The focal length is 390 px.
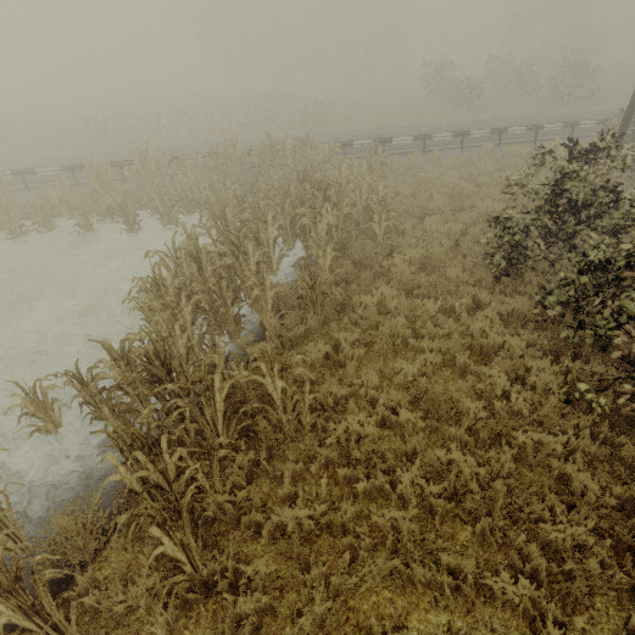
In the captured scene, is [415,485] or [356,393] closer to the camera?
[415,485]

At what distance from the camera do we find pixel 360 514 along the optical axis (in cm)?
508

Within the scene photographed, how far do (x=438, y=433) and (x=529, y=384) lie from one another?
1.71 meters

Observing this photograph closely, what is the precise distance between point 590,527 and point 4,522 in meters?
6.58

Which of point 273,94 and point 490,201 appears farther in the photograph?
point 273,94

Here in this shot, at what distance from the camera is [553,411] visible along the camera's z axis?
234 inches

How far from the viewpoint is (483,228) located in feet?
35.0

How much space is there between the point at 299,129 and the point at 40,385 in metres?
24.5

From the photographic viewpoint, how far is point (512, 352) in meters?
6.75

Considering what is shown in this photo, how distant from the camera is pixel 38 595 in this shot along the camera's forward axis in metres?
3.70

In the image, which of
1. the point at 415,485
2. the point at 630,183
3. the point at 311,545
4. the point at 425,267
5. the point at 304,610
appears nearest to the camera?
the point at 304,610

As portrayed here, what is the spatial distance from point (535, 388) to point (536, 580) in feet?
9.86

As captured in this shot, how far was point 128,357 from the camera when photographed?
6.18 metres

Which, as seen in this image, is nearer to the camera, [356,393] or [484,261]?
[356,393]

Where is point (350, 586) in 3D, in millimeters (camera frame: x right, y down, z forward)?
(360, 2766, 4237)

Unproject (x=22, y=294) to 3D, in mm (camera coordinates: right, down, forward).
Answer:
(-8405, -715, 11582)

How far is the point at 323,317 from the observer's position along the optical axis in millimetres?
7818

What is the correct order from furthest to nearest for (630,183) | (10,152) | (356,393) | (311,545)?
1. (10,152)
2. (630,183)
3. (356,393)
4. (311,545)
